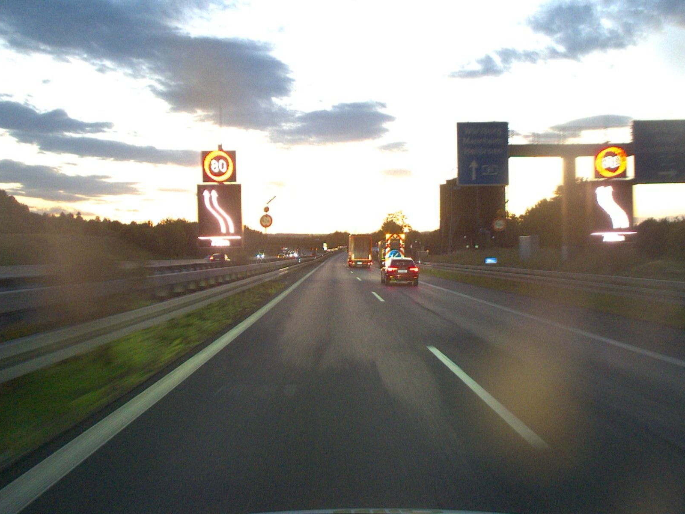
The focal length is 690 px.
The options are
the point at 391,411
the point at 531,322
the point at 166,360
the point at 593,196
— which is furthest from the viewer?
the point at 593,196

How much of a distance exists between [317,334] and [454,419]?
24.9 feet

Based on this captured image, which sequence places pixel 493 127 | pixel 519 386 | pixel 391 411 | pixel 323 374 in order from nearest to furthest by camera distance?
pixel 391 411
pixel 519 386
pixel 323 374
pixel 493 127

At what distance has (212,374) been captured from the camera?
900cm

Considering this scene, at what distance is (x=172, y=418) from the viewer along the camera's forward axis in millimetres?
6602

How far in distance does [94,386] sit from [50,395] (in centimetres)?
67

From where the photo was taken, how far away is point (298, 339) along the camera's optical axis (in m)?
12.9

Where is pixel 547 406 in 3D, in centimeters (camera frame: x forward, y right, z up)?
(719, 214, -148)

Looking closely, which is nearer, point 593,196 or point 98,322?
point 98,322

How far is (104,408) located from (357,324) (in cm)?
927

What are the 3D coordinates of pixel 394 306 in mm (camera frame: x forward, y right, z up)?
(21721, 1625, -1464)

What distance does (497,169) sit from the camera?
39.4 m

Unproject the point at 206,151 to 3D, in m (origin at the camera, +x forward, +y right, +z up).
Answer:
(27.75, -5.46, 4.02)

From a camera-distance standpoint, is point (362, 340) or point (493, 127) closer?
point (362, 340)

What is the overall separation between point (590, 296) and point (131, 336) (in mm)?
17685

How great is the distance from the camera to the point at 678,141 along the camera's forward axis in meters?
39.4

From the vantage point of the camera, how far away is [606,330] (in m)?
14.9

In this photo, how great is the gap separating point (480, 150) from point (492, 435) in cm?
3478

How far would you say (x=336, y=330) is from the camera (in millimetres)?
14430

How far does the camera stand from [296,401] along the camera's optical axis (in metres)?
7.42

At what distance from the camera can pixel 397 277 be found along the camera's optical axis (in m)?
35.4

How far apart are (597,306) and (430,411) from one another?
52.0 ft

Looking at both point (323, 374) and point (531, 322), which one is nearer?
point (323, 374)
